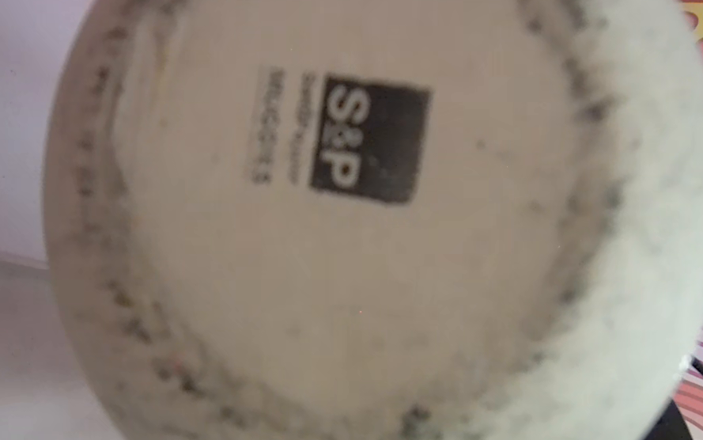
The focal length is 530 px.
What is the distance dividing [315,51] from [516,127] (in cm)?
2.1

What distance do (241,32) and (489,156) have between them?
2.8 cm

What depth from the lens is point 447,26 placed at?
0.053m

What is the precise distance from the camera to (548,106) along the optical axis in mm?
51

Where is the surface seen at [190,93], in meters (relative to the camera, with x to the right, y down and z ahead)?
(-0.017, -0.012, 0.057)

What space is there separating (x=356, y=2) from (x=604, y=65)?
2.4 centimetres

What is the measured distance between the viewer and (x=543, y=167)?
5.0 centimetres

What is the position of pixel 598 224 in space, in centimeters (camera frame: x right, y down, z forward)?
(2.3, 0.1, 5.0)

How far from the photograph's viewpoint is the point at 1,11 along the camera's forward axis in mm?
405

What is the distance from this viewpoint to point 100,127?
0.194 ft

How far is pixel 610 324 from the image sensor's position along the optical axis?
0.165 feet

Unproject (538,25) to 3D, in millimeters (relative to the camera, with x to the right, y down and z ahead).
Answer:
(17, -16, 52)

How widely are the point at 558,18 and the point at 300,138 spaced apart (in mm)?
26

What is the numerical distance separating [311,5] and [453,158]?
0.020m

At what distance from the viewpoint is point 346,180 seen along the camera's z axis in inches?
2.10

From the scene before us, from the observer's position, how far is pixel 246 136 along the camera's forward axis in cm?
5.6

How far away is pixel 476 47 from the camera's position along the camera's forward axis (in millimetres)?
52
